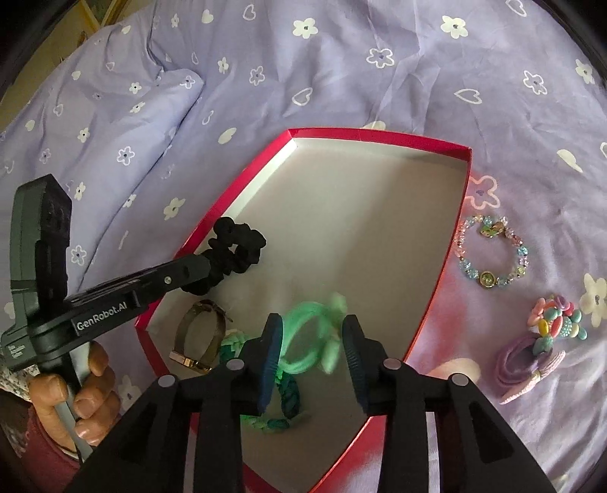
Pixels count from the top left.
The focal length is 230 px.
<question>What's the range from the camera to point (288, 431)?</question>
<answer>4.6 inches</answer>
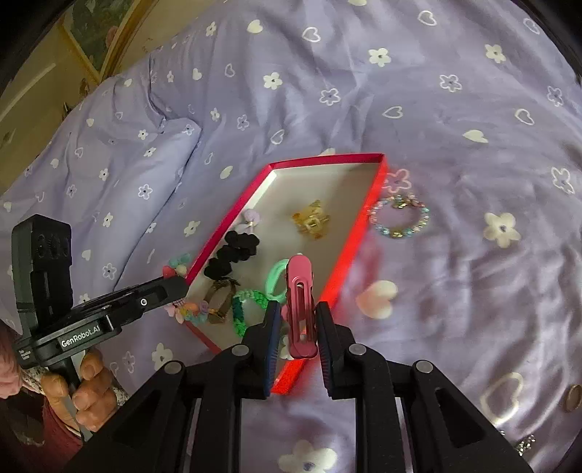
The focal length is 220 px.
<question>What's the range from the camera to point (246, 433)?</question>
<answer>5.4 inches</answer>
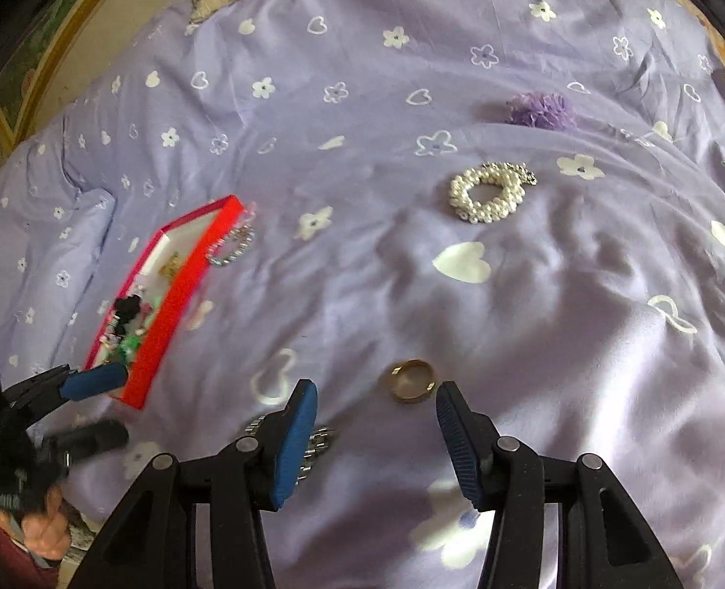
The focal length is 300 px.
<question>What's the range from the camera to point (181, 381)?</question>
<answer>8.1 inches</answer>
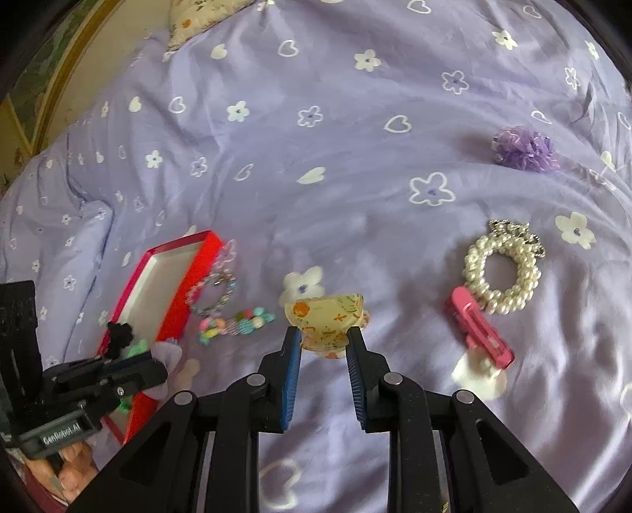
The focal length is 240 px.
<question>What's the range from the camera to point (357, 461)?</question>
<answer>4.1 inches</answer>
